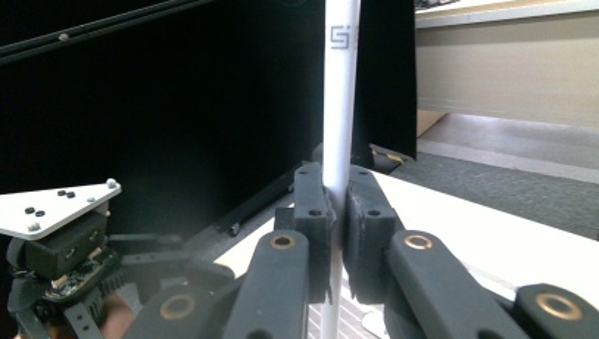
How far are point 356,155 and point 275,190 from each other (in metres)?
0.49

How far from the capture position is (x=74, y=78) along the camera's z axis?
0.99 m

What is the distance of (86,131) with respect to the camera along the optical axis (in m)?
1.05

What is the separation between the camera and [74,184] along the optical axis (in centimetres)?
107.2

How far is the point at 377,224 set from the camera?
0.254 ft

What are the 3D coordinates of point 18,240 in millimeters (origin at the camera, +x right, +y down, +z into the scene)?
(-162, 41, 184)

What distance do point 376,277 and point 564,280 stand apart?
395mm

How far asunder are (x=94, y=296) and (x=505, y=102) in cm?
164.4

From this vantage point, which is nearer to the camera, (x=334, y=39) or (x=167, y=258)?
(x=334, y=39)

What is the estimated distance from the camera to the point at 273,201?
1.71m

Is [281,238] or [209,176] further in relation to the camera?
[209,176]

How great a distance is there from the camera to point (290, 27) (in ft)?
4.89

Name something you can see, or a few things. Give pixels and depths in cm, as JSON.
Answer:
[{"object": "chopstick", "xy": [339, 105], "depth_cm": 8.2}]

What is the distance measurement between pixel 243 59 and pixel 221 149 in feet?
1.32

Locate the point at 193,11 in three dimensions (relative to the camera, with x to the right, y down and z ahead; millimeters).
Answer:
(-391, -583, 1175)

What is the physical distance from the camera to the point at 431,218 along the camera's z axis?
1.584 feet

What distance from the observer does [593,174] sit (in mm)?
1333

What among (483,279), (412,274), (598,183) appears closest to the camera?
(412,274)
